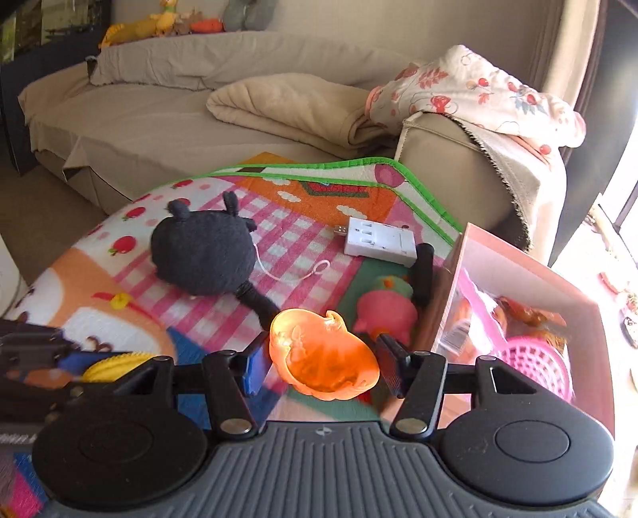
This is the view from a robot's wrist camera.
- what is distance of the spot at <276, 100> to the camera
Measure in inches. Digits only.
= 24.3
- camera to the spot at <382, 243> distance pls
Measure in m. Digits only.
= 0.308
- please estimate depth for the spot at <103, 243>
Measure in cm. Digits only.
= 26.4
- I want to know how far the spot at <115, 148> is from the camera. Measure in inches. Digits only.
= 26.5
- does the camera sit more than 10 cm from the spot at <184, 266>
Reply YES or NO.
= YES
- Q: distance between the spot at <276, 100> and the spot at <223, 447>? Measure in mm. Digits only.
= 722
